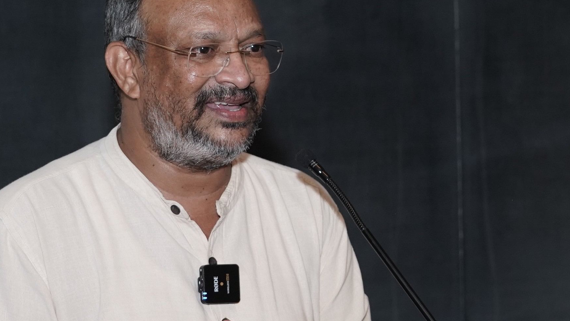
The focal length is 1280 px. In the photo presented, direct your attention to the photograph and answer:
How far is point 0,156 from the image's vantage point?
11.2 feet

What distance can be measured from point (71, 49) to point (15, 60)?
5.9 inches

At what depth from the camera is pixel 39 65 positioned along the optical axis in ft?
11.3

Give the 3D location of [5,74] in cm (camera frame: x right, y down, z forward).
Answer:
(-72, -22, 341)

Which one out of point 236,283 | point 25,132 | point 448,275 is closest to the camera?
point 236,283

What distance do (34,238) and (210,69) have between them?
363 millimetres

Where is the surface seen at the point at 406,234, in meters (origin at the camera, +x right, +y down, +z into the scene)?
(0.38, 0.23, 3.97)

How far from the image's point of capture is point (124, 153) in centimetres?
205

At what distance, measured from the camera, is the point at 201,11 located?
1.98 meters

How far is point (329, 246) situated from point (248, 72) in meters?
0.35

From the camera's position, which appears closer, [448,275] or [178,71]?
[178,71]

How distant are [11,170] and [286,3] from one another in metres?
0.93

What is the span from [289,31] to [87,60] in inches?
24.3

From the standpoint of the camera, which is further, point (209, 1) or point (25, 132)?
point (25, 132)

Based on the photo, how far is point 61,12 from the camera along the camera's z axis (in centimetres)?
346

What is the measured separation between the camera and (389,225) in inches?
155

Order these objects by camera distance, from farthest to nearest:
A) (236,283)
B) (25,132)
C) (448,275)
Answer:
(448,275) → (25,132) → (236,283)

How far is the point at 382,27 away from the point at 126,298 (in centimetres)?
216

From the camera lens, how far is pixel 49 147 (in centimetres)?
346

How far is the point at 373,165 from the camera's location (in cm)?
391

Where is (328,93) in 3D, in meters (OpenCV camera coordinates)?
(0.13, -0.20, 3.84)

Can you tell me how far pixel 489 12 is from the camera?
4104 mm
